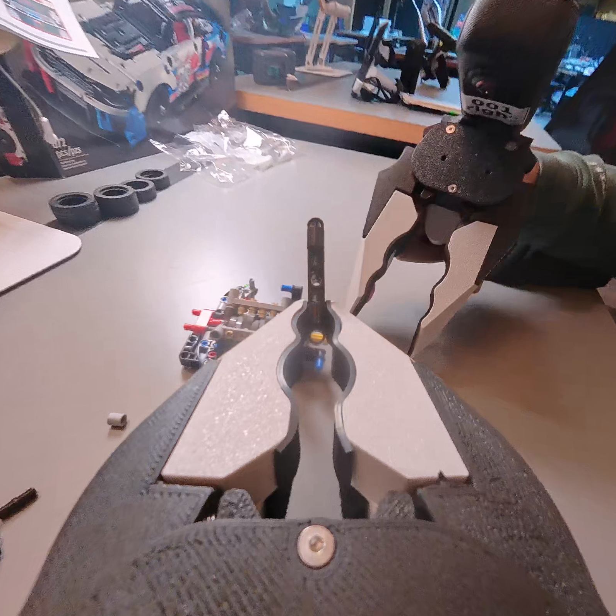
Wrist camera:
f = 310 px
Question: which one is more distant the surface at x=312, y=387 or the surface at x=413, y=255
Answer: The surface at x=413, y=255.

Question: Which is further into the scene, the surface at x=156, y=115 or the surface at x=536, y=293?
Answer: The surface at x=156, y=115.

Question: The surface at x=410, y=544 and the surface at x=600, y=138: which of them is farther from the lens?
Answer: The surface at x=600, y=138.

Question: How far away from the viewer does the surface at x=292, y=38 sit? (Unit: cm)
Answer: 328.5 centimetres.

